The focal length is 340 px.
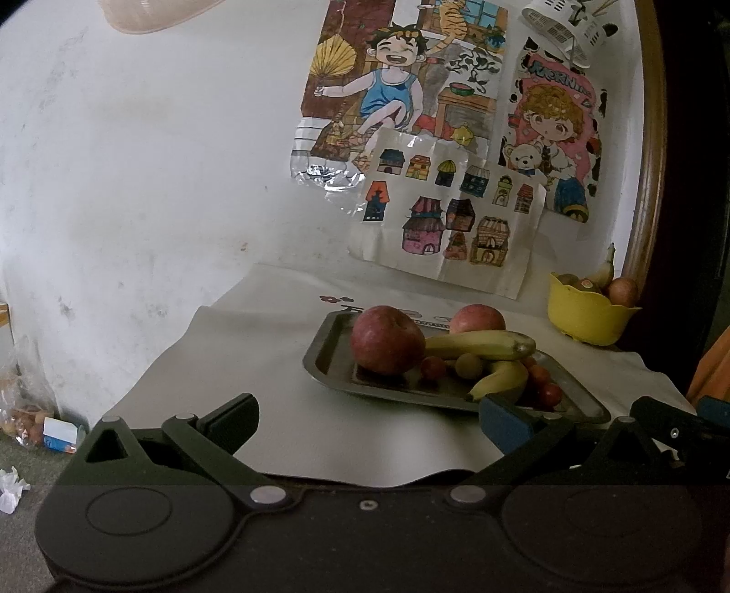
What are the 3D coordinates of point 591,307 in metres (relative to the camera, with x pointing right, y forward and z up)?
(0.395, 0.512, 0.011)

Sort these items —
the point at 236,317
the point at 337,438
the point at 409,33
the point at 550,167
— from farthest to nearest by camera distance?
the point at 550,167
the point at 409,33
the point at 236,317
the point at 337,438

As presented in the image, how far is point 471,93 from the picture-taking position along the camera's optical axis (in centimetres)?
55.9

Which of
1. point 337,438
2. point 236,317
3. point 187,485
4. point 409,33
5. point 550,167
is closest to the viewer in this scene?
point 187,485

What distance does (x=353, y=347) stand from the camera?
30.9 centimetres

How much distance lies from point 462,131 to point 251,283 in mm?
486

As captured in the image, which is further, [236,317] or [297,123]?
[297,123]

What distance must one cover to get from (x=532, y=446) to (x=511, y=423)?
0.036 m

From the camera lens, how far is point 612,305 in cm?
48.8

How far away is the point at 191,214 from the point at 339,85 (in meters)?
0.393

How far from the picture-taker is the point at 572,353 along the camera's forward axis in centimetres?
49.5

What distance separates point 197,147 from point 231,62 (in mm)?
197

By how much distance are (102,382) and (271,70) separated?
89.6 cm

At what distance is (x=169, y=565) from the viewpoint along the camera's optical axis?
34 millimetres

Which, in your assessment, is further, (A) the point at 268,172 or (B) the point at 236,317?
(A) the point at 268,172

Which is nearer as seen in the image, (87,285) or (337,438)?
(337,438)

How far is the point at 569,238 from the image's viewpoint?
654 millimetres

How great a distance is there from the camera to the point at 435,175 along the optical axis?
1.987 ft

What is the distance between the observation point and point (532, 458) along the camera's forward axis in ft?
0.229

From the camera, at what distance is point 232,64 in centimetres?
52.1

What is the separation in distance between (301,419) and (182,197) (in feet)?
1.925

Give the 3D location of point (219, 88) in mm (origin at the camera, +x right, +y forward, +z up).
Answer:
(-304, 536, 459)

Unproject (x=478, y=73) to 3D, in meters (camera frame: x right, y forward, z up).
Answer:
(0.226, 0.543, 0.491)
